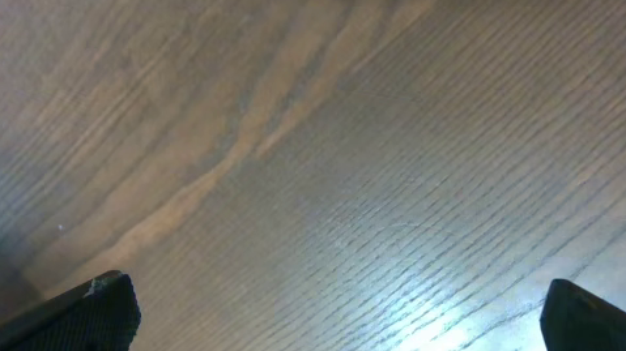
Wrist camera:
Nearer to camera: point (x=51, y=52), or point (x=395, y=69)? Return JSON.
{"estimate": "point (x=395, y=69)"}
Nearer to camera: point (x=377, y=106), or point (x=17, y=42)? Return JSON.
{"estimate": "point (x=377, y=106)"}
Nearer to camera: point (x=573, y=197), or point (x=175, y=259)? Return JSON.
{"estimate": "point (x=573, y=197)"}
